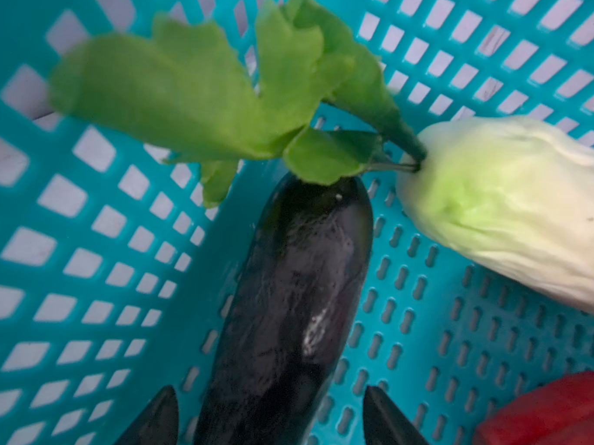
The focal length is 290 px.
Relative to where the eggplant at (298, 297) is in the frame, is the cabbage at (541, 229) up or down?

up

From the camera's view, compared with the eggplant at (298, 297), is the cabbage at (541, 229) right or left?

right

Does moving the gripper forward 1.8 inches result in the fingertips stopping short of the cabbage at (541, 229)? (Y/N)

N

